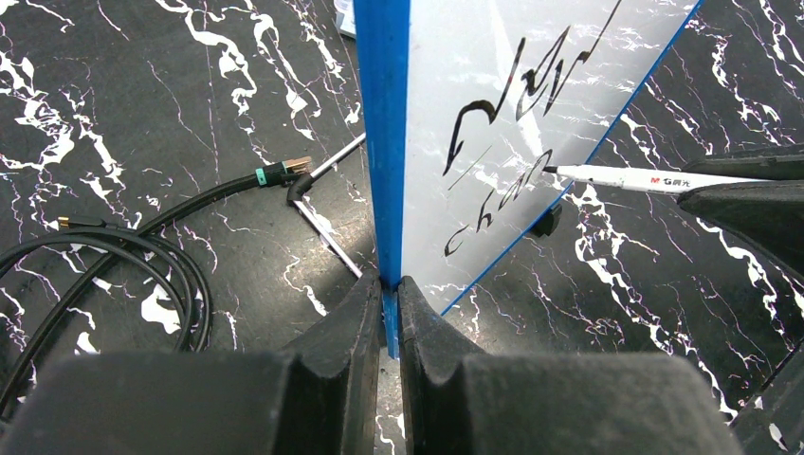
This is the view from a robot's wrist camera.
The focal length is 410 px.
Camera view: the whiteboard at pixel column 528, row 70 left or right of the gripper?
right
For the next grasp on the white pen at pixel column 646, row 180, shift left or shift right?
right
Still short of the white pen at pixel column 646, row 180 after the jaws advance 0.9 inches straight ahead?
yes
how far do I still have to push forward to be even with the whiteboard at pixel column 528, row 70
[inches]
0.3 inches
